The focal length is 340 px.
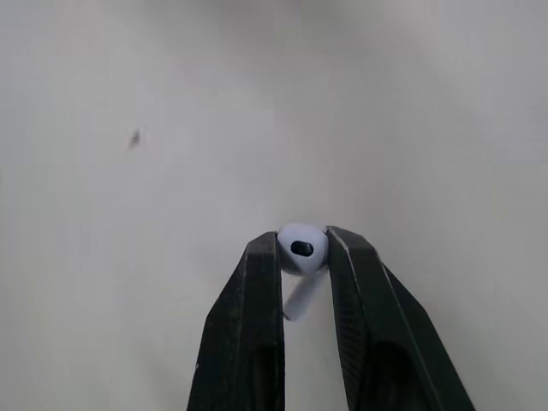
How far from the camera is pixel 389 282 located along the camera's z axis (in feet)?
0.230

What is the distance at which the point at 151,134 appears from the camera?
158 mm

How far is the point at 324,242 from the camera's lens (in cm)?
9.3

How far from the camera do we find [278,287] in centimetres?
7.0

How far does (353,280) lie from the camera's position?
0.232 ft

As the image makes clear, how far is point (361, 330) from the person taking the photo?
2.50 inches

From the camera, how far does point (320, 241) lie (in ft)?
0.306

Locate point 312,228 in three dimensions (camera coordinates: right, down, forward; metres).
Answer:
(0.011, 0.006, 0.096)

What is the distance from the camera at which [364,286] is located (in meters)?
0.069

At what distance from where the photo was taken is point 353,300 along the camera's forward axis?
2.74 inches
